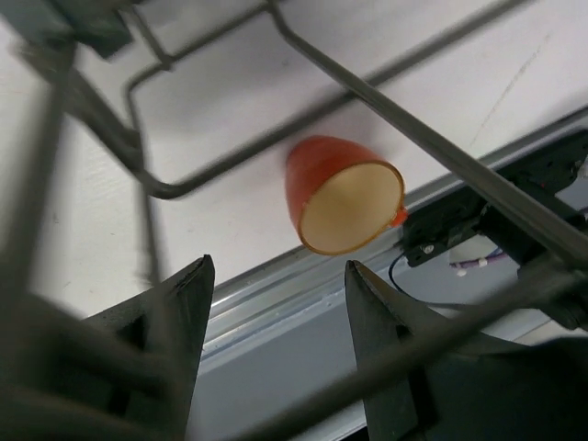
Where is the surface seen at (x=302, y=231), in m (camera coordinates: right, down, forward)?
(0.005, 0.005, 0.191)

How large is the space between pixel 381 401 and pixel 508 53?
0.812 feet

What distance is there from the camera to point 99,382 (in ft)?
0.212

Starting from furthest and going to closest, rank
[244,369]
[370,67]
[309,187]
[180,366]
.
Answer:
[244,369], [370,67], [309,187], [180,366]

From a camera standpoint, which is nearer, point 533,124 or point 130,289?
point 130,289

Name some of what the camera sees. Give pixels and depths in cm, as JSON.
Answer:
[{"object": "small orange mug", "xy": [344, 193], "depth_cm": 18.5}]

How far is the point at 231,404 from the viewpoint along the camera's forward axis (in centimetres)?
41.4

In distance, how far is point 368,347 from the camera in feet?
0.347

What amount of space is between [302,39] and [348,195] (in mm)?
83

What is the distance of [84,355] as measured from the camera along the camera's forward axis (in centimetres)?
6.0

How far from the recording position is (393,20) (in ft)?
0.628

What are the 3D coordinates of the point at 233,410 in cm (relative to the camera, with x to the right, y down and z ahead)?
(-7.0, 22.3, 42.5)

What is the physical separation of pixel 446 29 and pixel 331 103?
79 millimetres

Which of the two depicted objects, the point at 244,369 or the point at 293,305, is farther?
the point at 244,369

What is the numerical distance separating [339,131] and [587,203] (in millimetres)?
380

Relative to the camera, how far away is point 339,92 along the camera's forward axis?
207mm

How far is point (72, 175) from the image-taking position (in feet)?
0.590

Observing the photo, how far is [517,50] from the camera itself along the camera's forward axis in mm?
238
